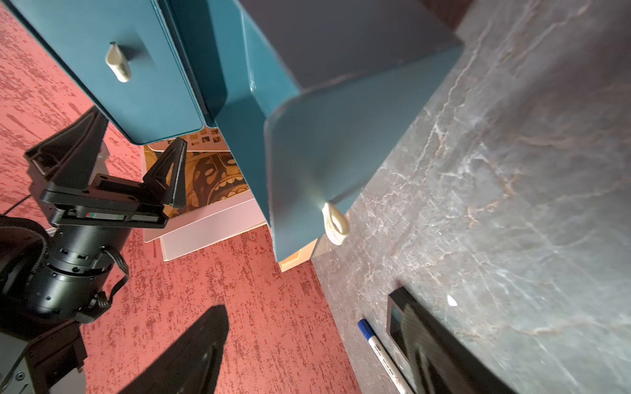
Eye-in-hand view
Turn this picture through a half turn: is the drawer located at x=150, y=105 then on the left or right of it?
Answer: right
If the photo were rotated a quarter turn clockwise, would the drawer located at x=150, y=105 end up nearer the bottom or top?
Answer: top
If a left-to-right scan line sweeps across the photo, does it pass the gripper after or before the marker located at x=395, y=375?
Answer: before
